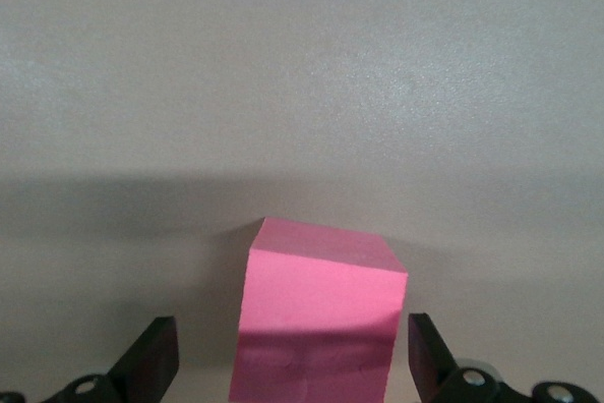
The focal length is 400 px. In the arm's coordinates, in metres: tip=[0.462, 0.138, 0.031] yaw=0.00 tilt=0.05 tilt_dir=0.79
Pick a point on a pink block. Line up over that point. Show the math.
Pink block: at (324, 287)
Going straight down, the gripper lands at: (293, 320)
Offset right in the image ≈ 0.012 m
Offset up in the image ≈ 0.023 m
Image right, in the arm's axes = (cos(yaw), sin(yaw)) = (cos(0.00), sin(0.00)) = (1.000, 0.000)
Image up, in the arm's axes = (-sin(yaw), cos(yaw)) = (0.000, 1.000)
Move = offset right × image right + offset up × image up = 0.012 × (1.000, 0.000) + 0.023 × (0.000, 1.000) = (0.012, 0.023) m
Target = tip + move = (0.462, 0.138) + (0.012, 0.023) = (0.474, 0.161) m
Distance to move = √(0.012² + 0.023²) = 0.026 m
Lined up to begin with (within 0.02 m)? 0.026 ≥ 0.02, so no
